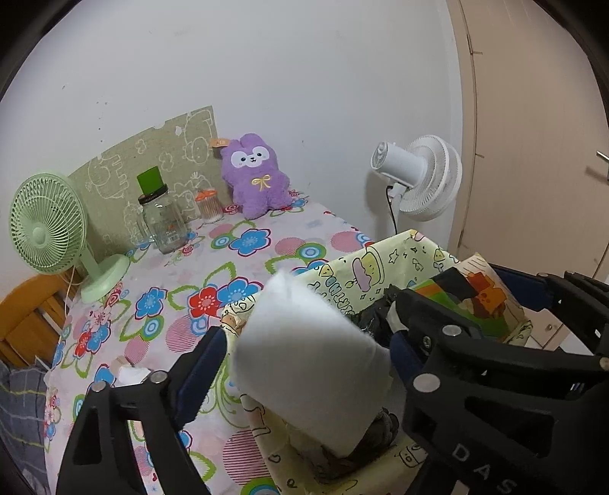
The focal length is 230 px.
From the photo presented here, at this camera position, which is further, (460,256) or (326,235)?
(460,256)

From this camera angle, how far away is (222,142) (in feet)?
1.634

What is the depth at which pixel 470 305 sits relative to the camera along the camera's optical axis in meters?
0.101

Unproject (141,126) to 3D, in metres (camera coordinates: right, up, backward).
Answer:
(-0.406, 0.341, -0.387)

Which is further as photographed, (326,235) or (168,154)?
(168,154)

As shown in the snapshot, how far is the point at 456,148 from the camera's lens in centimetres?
84.8

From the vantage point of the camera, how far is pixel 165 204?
411 mm

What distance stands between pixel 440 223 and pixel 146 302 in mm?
1275

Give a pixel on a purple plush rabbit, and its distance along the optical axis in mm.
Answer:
[254, 176], 482 mm

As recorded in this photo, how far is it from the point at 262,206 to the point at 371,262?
356 mm

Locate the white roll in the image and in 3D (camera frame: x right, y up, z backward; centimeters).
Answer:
(304, 358), at (-0.1, -4.5, -10.7)

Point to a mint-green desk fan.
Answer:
[51, 225]

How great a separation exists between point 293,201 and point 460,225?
1.003m

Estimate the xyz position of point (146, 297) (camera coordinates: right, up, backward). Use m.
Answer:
(-0.292, -0.057, -0.352)

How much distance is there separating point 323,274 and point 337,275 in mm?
13

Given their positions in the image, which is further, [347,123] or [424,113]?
[424,113]

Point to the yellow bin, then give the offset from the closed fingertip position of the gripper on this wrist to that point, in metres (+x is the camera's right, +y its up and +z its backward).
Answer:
(342,274), offset (0.031, 0.027, -0.069)

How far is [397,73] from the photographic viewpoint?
0.579 metres

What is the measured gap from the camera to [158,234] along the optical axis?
424 millimetres

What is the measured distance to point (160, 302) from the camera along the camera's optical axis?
335 mm

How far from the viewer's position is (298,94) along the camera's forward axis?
0.523 meters

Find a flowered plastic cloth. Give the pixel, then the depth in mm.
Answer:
(243, 244), 433 mm

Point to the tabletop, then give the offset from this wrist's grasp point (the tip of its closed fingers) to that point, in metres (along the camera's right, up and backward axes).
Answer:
(171, 274), offset (-0.258, 0.018, -0.263)
